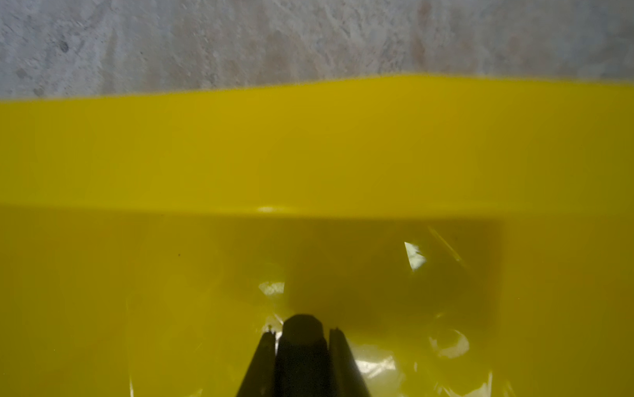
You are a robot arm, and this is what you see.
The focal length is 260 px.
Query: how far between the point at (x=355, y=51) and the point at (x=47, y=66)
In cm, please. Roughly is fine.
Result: 15 centimeters or so.
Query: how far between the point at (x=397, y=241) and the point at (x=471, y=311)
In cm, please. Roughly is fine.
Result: 4 centimeters or so.
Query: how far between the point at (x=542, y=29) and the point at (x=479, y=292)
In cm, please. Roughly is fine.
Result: 9 centimeters or so.
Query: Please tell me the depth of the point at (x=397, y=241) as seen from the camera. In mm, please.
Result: 104 millimeters or so.
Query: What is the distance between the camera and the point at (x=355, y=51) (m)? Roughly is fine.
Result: I'd say 0.10 meters.
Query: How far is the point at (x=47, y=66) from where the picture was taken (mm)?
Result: Depth: 118 millimeters.
